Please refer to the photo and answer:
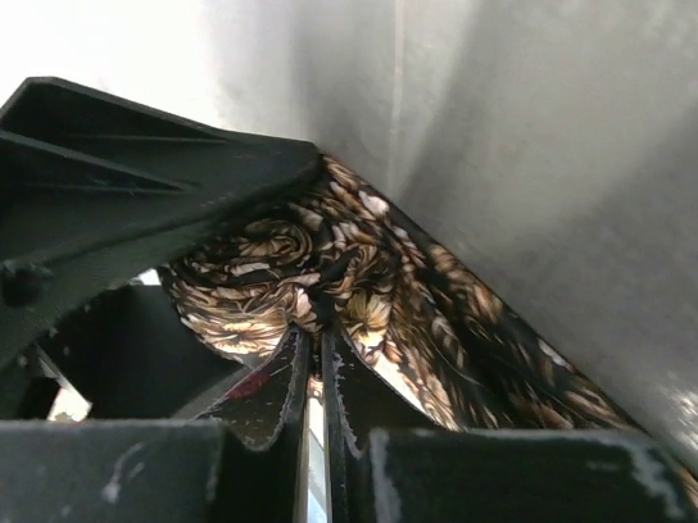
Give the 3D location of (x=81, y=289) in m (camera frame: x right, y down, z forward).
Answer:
(-0.061, 0.006, 0.111)

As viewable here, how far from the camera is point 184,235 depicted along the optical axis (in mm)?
122

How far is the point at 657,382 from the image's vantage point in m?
0.086

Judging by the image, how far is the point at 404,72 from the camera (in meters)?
0.101

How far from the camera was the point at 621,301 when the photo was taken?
0.085 meters

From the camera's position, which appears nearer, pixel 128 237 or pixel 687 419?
pixel 687 419

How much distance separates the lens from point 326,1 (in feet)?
0.366

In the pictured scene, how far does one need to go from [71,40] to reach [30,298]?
457mm

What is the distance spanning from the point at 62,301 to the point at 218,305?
0.039m

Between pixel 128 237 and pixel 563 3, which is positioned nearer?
pixel 563 3

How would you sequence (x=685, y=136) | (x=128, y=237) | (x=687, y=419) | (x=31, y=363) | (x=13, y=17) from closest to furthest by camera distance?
(x=685, y=136) → (x=687, y=419) → (x=128, y=237) → (x=31, y=363) → (x=13, y=17)

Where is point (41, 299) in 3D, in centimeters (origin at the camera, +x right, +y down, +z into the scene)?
(-6.6, 0.8, 10.5)

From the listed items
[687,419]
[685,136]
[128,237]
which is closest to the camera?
[685,136]

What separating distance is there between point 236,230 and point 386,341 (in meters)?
0.053

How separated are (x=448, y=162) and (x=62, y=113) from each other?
0.105 metres

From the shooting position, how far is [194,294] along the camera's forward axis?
0.136 m

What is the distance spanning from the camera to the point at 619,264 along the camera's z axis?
81 mm

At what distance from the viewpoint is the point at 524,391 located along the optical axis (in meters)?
0.110

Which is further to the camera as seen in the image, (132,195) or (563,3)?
(132,195)

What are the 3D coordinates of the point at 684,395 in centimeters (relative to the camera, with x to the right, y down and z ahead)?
(5.5, 2.2, 8.3)

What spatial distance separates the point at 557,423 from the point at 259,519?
7.9 cm

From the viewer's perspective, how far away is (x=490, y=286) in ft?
0.365

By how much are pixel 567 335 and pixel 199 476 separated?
0.279 ft
